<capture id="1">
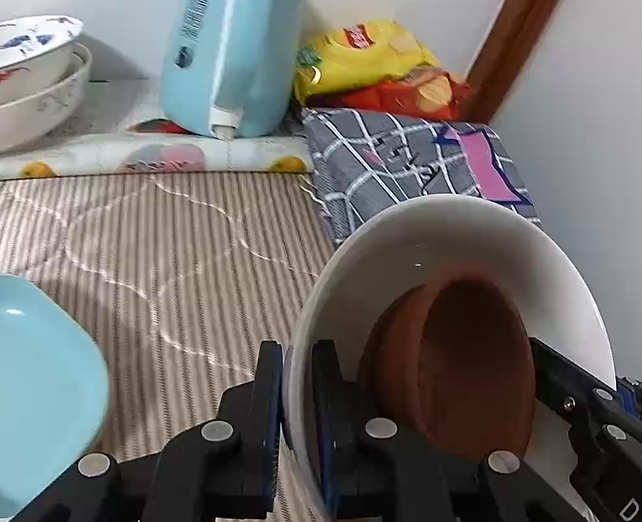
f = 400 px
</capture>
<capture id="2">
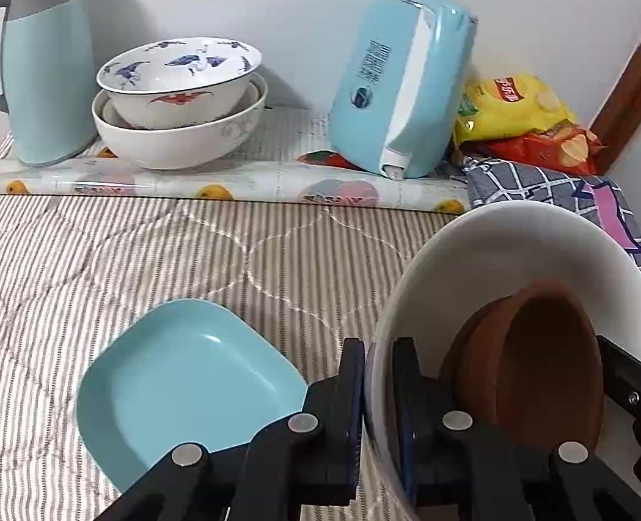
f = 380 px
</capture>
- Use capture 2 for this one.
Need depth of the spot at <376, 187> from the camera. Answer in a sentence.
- That's 37.2 centimetres.
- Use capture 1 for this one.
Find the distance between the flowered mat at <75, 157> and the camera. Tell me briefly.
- 30.5 centimetres from the camera.
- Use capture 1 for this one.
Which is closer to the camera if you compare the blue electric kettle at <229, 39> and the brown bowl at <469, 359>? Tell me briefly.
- Going with the brown bowl.
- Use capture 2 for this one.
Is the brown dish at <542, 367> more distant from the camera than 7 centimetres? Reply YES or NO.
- YES
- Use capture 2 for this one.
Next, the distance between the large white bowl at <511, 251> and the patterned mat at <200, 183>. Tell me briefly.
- ~30.0 centimetres
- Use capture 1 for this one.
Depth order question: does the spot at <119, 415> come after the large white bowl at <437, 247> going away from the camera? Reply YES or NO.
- YES
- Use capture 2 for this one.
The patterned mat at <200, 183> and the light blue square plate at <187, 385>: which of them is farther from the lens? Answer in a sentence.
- The patterned mat is deeper.
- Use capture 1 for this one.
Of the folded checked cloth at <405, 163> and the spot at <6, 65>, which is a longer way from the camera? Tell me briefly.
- The folded checked cloth at <405, 163>, I'd say.
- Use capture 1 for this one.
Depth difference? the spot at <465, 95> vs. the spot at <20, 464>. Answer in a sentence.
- I'd say 28.3 centimetres.
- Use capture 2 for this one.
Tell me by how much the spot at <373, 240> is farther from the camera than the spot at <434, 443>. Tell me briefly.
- 29.5 centimetres behind.
